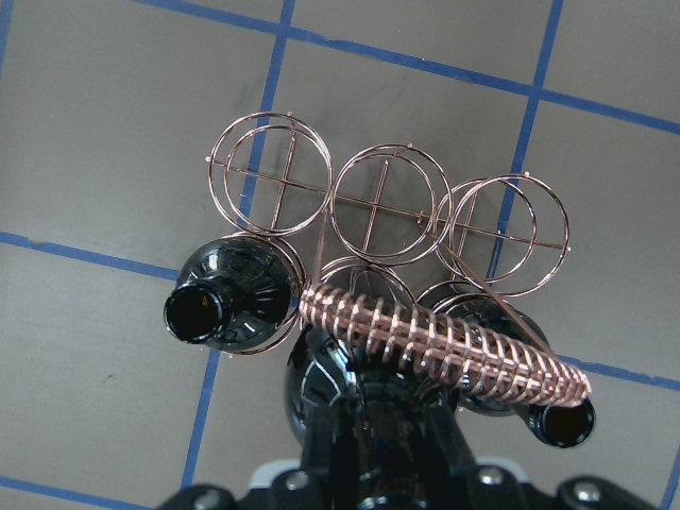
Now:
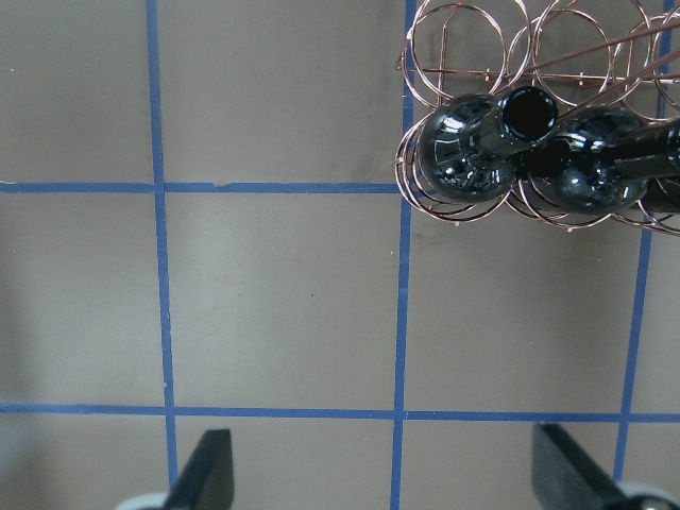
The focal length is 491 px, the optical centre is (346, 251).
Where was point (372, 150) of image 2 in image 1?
[201, 241]
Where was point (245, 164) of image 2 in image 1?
[66, 227]
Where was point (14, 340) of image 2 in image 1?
out of view
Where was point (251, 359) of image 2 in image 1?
[33, 428]
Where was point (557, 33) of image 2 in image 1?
[403, 169]
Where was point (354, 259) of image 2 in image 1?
[162, 347]
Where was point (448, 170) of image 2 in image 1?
hidden
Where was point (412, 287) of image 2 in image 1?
[217, 388]
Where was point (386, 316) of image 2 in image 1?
[184, 411]
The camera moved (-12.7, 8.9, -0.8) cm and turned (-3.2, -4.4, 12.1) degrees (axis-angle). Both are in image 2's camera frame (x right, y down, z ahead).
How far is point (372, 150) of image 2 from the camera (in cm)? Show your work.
Match in image 1: (201, 241)
Lens distortion: small
Without the rotation = (201, 241) rotated by (3.2, 4.4, -12.1) degrees = (239, 240)
Shift in x = 239 - 372 = -133 px
Pixels from centre = 239 - 346 = -107 px
Depth = (focal length × move right - pixels from centre × move ahead) / shift = (491 × (-12.7) - (-107) × (-0.8)) / (-133) = (-6235.7 - 85.6) / (-133) = -6321.3 / (-133) = 47.5 cm
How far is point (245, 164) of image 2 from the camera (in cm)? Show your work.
Match in image 1: (66, 227)
Lens distortion: small
Without the rotation = (66, 227) rotated by (3.2, 4.4, -12.1) degrees = (112, 254)
Shift in x = 112 - 245 = -133 px
Pixels from centre = 112 - 346 = -234 px
Depth = (focal length × move right - pixels from centre × move ahead) / shift = (491 × (-12.7) - (-234) × (-0.8)) / (-133) = (-6235.7 - 187.2) / (-133) = -6422.9 / (-133) = 48.3 cm
